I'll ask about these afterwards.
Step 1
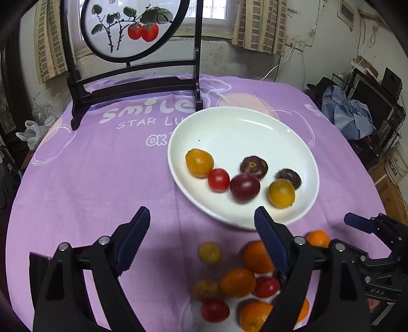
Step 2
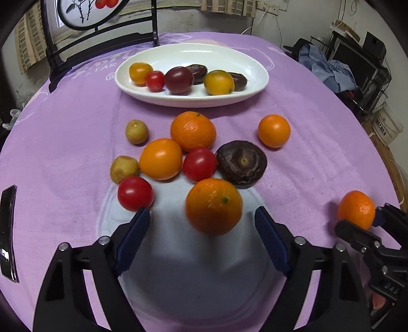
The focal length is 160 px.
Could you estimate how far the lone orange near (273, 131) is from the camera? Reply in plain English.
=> Looks like 14.8 centimetres.
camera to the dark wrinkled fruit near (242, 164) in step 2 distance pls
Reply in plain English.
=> Its depth is about 13.2 centimetres.
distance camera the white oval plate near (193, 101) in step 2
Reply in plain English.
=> Roughly 15.7 centimetres.
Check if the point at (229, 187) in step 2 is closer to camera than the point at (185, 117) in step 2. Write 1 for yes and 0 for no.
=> 1
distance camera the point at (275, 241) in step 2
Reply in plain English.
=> Maybe 7.6 centimetres.
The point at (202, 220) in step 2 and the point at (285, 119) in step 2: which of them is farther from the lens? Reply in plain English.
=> Looks like the point at (285, 119) in step 2.
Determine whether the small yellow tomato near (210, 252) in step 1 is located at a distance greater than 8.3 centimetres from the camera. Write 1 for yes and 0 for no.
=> 1
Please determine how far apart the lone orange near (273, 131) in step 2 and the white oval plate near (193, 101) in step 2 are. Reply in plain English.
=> Somewhere around 9.0 centimetres.
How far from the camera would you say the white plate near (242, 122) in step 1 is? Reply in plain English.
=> Maybe 31.4 centimetres.
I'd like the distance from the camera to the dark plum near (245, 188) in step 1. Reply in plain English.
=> That's 18.8 centimetres.
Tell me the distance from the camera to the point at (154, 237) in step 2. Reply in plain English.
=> Maybe 11.5 centimetres.
